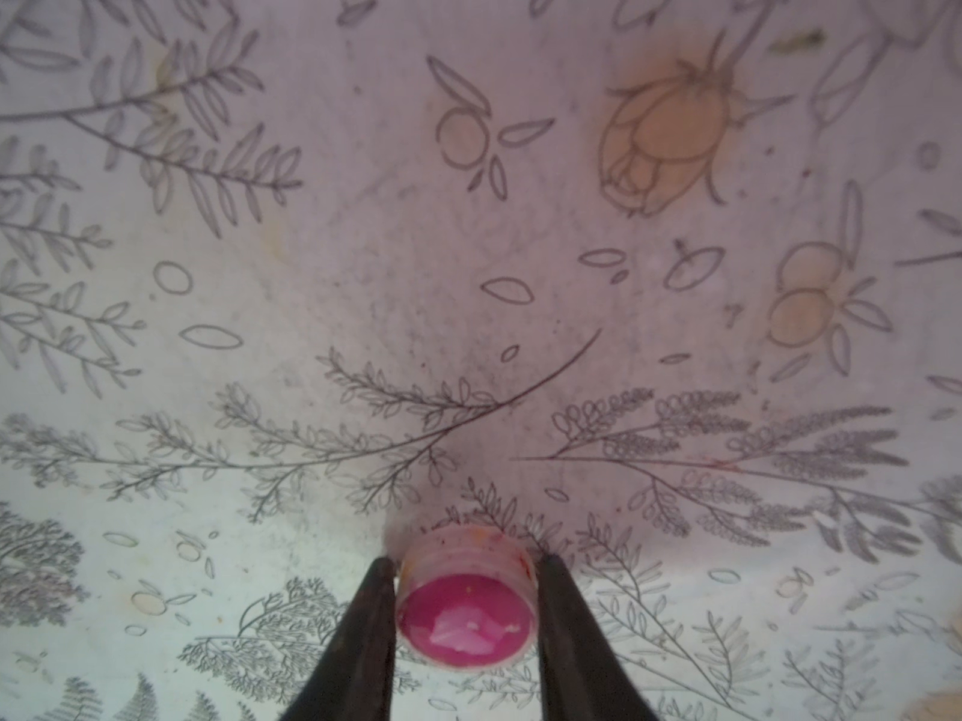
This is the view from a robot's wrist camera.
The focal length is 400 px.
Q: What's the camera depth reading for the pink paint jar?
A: approx. 7.8 cm
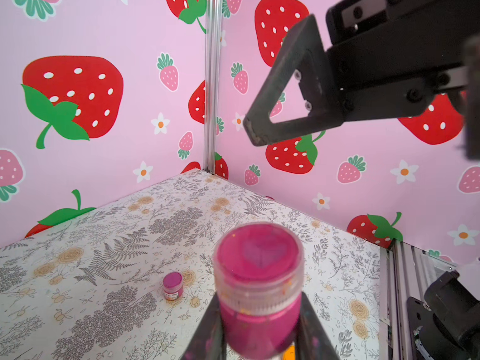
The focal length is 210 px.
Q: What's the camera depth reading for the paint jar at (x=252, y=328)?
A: approx. 6.6 cm
